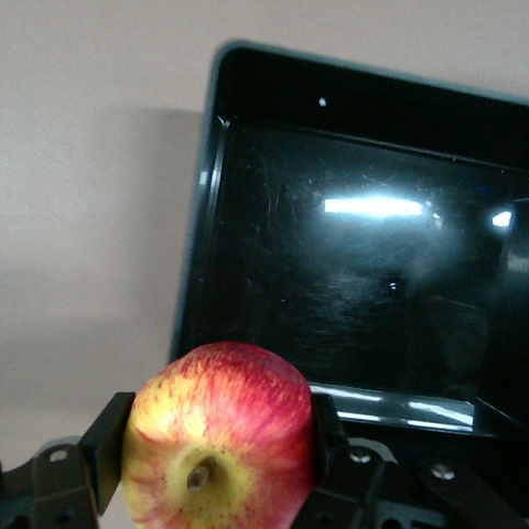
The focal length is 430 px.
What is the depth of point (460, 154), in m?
0.324
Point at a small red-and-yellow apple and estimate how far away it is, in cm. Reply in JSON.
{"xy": [218, 435], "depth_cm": 12.3}
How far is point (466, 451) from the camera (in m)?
0.324
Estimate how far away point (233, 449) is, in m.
0.123
